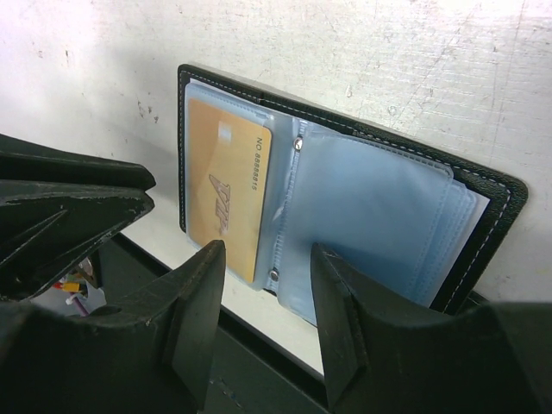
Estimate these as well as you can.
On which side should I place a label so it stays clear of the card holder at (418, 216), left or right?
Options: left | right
left
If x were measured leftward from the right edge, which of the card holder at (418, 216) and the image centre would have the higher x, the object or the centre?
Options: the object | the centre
the centre
